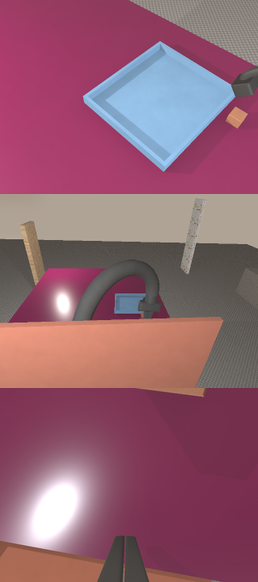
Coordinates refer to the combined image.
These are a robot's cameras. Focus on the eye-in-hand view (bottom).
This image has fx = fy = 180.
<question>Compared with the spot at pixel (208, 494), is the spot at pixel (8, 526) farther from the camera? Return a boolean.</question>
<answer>true</answer>
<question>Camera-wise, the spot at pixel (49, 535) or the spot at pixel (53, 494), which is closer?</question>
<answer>The spot at pixel (53, 494) is closer to the camera.</answer>
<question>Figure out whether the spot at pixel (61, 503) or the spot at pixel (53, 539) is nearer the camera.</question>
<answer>I'd say the spot at pixel (61, 503).</answer>
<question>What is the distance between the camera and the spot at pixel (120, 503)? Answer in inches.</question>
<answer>That's 5.0 inches.</answer>
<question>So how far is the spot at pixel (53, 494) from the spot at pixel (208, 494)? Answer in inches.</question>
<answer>About 4.1 inches, straight-line.</answer>
